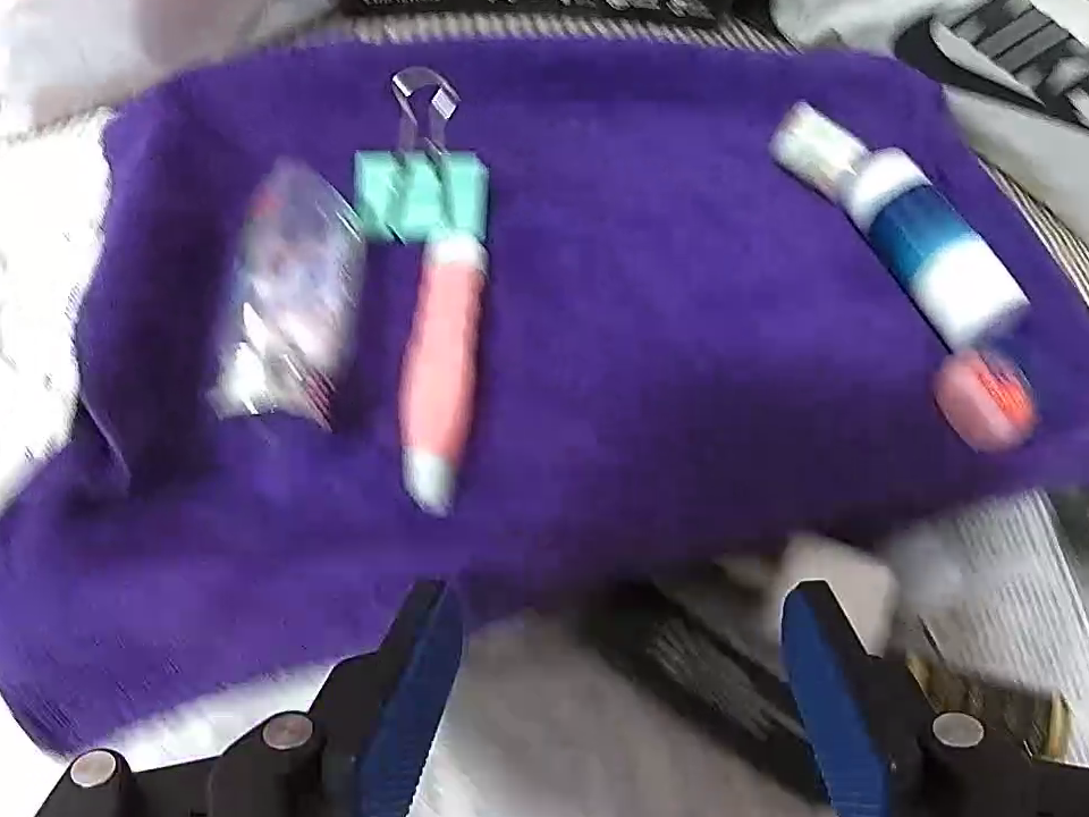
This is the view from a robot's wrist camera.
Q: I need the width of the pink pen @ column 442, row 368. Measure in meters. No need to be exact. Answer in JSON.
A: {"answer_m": 0.02}
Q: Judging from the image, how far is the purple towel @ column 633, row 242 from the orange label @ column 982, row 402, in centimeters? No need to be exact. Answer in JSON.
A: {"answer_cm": 13}
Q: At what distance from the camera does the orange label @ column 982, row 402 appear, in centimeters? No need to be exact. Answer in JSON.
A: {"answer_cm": 21}
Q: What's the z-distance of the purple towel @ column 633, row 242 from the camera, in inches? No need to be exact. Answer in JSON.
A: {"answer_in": 9}
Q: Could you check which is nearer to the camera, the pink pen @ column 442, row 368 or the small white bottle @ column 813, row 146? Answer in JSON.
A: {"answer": "pink pen"}
